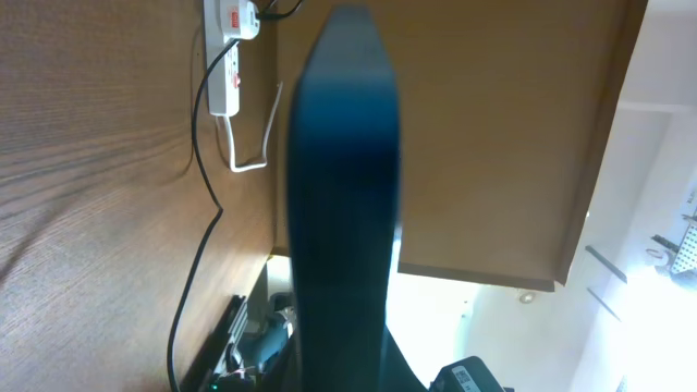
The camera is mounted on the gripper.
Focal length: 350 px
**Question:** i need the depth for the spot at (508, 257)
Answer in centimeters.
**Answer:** 93 cm

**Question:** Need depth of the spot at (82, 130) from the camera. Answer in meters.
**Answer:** 0.26 m

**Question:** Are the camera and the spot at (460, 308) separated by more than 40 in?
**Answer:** yes

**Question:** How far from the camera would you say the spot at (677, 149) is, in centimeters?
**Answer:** 229 cm

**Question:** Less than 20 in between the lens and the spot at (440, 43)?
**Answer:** no

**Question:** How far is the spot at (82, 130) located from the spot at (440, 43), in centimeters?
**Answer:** 74 cm

